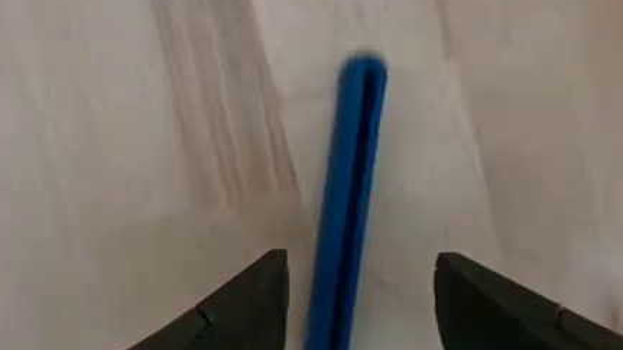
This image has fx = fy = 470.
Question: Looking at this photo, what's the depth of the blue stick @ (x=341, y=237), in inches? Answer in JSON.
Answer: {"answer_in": 4.7}

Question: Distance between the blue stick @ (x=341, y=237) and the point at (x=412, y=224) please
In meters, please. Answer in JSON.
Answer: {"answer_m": 0.019}

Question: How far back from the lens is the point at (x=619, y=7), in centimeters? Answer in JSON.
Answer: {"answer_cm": 12.1}

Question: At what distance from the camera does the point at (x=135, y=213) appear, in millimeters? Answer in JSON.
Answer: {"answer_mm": 123}

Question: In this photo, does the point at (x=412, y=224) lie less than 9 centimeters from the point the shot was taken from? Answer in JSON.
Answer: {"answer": false}

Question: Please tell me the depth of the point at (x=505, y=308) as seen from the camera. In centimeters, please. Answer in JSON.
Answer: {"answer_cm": 7.3}

